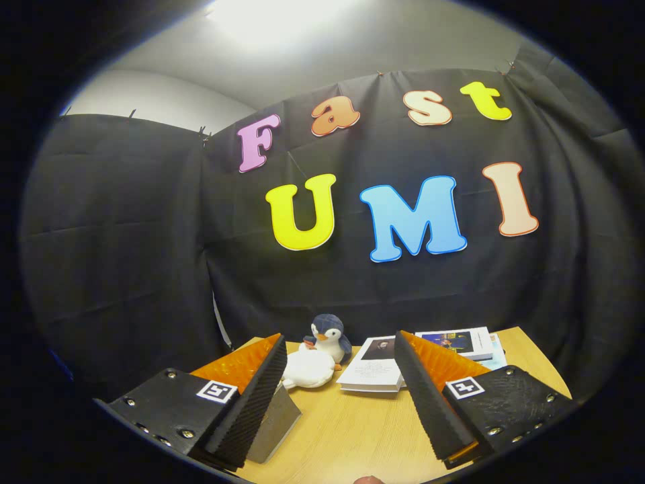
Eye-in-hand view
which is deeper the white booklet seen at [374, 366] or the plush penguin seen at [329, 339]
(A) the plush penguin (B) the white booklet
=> A
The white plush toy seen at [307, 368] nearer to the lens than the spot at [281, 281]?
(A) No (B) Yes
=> B
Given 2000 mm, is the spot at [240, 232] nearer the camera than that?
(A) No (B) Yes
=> B
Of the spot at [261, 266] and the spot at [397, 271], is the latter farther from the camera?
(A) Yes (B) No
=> B
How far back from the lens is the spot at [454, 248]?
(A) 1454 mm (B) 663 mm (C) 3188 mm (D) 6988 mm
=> B
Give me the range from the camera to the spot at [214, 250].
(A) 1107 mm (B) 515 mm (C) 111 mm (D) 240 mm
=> A
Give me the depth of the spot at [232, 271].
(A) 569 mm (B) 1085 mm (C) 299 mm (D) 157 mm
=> B
